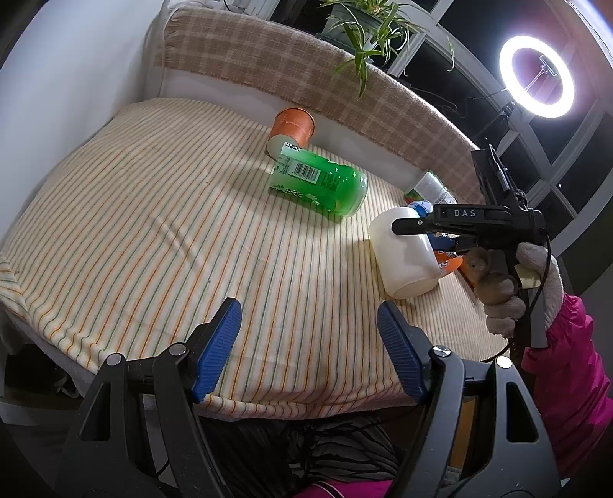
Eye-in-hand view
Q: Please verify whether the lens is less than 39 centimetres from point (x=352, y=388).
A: Yes.
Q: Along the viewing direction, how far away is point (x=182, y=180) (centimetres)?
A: 23.9 centimetres.
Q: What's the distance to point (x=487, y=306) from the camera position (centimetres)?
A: 19.2 centimetres.
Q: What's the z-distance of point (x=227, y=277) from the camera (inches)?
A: 7.9 inches.
